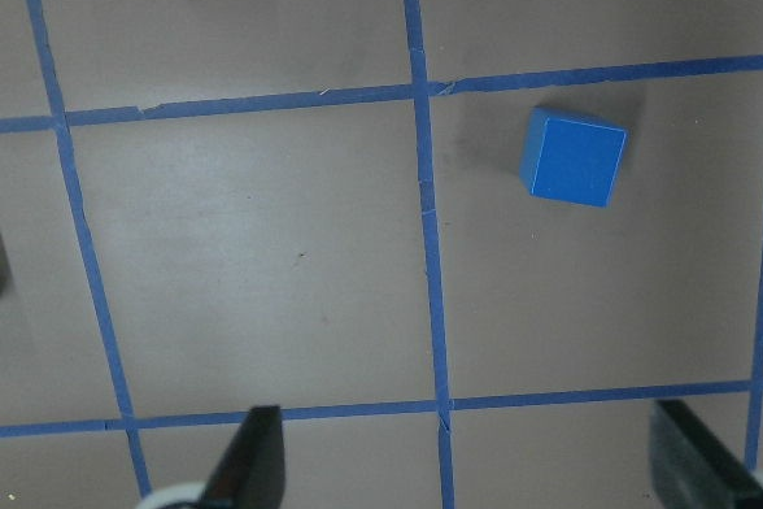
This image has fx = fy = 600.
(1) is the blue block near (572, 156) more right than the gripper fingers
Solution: yes
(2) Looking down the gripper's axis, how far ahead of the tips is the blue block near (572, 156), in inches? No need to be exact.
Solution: 8
